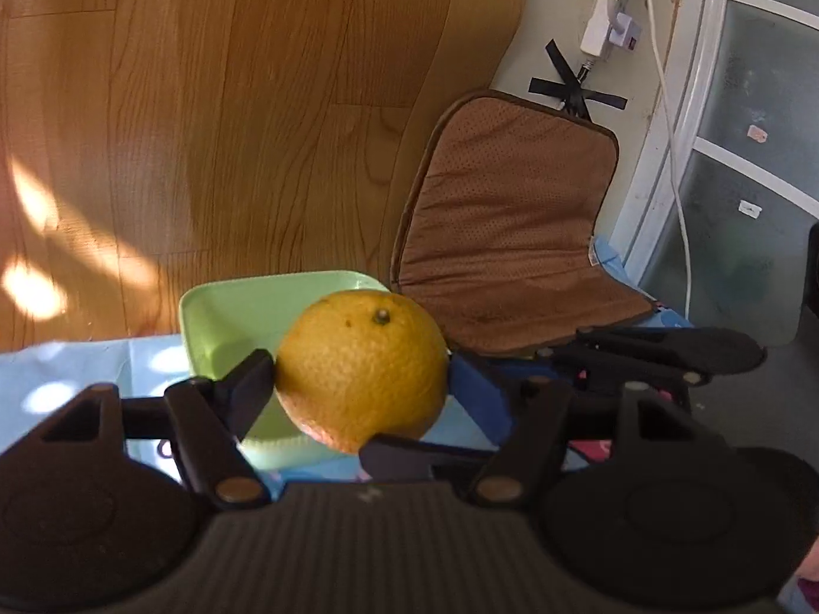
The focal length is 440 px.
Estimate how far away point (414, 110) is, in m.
0.408
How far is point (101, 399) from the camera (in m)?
0.082
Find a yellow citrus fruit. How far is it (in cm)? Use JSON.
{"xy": [363, 360], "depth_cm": 12.6}
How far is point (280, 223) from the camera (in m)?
0.416
